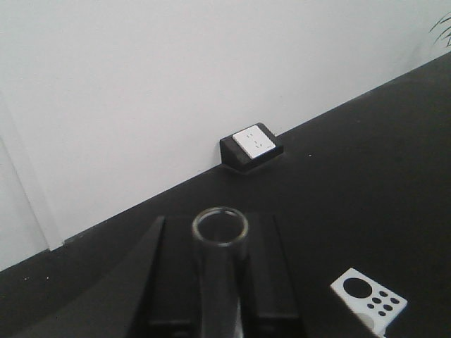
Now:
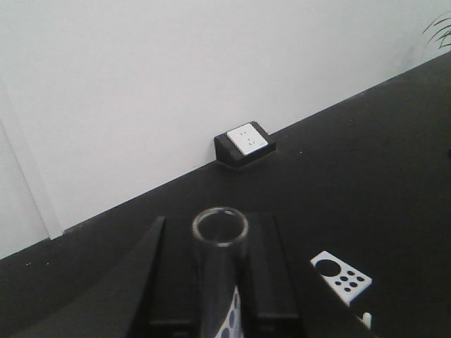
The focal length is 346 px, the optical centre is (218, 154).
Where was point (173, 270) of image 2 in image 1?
on the gripper
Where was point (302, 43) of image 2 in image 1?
[310, 41]
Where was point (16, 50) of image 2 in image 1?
[12, 49]
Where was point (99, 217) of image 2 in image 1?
[101, 225]
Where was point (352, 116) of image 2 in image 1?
[360, 117]
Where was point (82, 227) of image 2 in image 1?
[82, 237]
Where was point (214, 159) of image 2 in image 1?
[220, 163]
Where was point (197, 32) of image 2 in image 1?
[203, 30]
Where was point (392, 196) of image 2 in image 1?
[410, 202]
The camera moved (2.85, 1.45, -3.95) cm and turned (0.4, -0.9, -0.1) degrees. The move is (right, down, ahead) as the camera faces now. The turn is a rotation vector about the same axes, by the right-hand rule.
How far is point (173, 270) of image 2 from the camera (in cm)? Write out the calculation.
Match in image 1: it moves with the camera, so can't triangulate
Estimated depth ≈ 9.3 cm
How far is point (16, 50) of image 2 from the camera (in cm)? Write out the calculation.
Match in image 1: (12, 49)
Lens distortion: small
With the camera's turn undone = (12, 49) rotated by (-0.4, 0.9, 0.1) degrees = (20, 52)
Shift in x = 20 − 16 = 4 px, too small to triangulate
Estimated depth ≈ 59.4 cm
